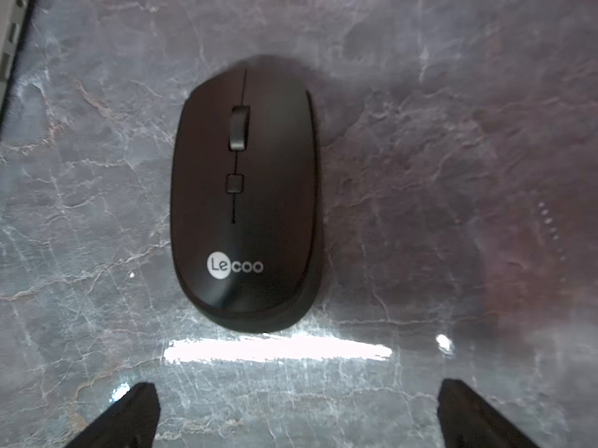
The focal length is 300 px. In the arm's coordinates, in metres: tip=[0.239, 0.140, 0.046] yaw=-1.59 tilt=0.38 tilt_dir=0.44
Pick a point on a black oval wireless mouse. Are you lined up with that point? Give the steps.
Black oval wireless mouse: pixel (243, 192)
Going straight down, the gripper lands at: (311, 333)
Gap right in the picture ≈ -0.023 m
Gap up in the picture ≈ 0.061 m
Picture right, in the arm's axes = (cos(yaw), sin(yaw)) = (cos(-1.59), sin(-1.59)) = (-0.019, -1.000)
Picture up, in the arm's axes = (-sin(yaw), cos(yaw)) = (1.000, -0.019)
Move = gap right · picture right + gap up · picture up = -0.023 · (-0.019, -1.000) + 0.061 · (1.000, -0.019) = (0.061, 0.022) m
Target = tip + move = (0.239, 0.140) + (0.061, 0.022) = (0.300, 0.162) m
Length of the move = √(0.061² + 0.022²) = 0.065 m
Lined up (within 0.02 m)? 0.065 ≥ 0.02, so no
